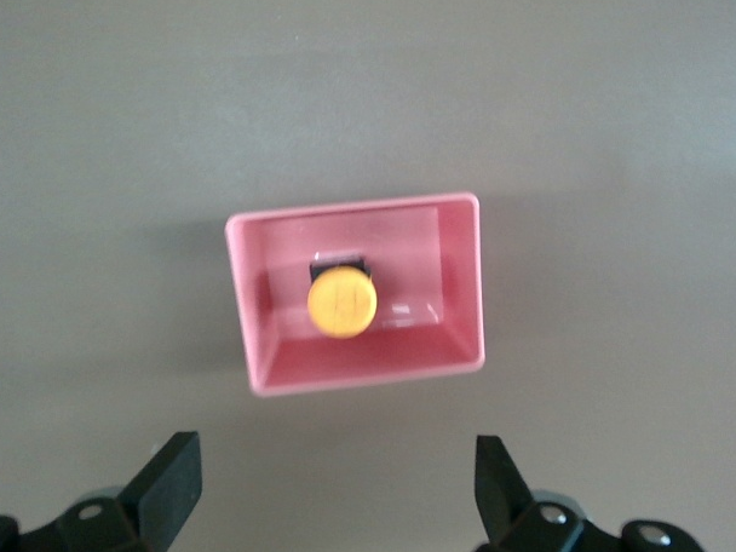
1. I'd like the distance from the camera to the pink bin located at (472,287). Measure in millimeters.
I'd estimate 292 millimeters.
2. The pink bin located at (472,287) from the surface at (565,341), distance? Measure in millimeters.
Roughly 129 millimeters in a straight line.
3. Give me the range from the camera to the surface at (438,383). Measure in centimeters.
It's about 36.6 centimeters away.
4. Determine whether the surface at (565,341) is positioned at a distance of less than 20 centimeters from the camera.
no
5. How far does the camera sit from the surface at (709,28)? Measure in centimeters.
I'd estimate 32.9 centimeters.
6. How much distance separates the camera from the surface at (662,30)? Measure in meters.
Roughly 0.327 meters.
